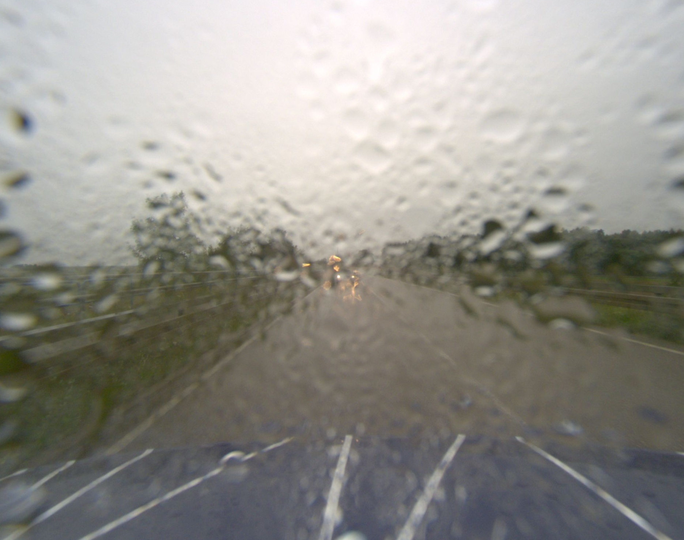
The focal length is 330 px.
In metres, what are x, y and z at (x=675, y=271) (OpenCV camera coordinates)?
(10.68, 0.05, 10.43)

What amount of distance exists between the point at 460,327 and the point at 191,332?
6332 millimetres

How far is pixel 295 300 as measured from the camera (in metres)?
16.3

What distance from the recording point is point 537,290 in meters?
10.7

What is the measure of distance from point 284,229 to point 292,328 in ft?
135

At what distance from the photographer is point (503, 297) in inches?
499

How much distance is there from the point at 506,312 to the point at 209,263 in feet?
60.9

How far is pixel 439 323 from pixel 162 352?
21.9ft

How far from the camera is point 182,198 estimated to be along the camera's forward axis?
18.9 m

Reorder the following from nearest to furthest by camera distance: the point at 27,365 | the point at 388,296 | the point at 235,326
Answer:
1. the point at 27,365
2. the point at 235,326
3. the point at 388,296

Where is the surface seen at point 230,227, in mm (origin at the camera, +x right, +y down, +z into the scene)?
(-10011, -3789, 30024)

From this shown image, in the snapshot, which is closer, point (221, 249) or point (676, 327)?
point (676, 327)

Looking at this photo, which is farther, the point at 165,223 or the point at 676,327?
the point at 165,223

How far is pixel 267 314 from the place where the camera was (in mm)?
10751

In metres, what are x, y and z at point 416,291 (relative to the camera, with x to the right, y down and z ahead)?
(4.35, 1.28, 19.53)

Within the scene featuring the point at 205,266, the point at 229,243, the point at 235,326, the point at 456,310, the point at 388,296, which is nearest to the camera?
the point at 235,326

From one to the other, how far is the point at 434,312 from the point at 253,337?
612 cm

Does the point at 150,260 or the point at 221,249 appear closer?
the point at 150,260

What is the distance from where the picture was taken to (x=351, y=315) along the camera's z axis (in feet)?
35.8

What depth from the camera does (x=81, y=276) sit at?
549 inches

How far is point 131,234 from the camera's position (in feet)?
58.4

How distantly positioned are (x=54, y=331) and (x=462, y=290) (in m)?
16.6

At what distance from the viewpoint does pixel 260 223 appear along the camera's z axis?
101ft
